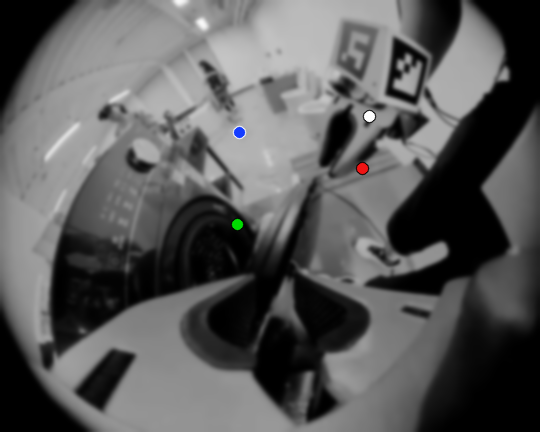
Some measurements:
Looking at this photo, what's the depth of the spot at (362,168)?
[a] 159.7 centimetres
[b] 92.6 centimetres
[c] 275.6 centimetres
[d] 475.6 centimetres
[b]

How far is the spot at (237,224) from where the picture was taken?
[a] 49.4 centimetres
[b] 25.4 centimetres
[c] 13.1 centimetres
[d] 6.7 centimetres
[a]

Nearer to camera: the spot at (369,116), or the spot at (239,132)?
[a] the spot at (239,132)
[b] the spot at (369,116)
[b]

